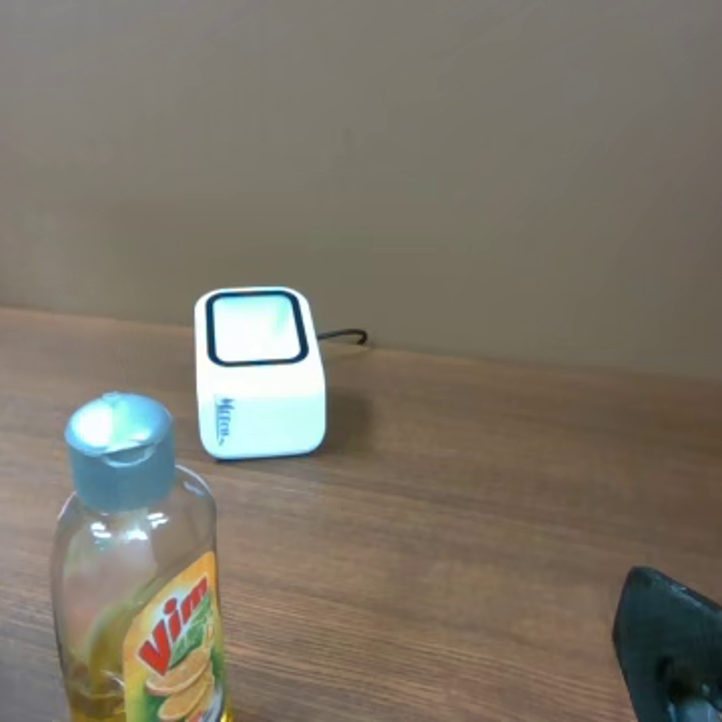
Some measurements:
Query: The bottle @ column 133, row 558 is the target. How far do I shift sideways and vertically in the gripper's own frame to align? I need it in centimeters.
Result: 5.2 centimeters left, 6.7 centimeters down.
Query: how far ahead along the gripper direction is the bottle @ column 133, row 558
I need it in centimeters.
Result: Approximately 8.3 centimeters.
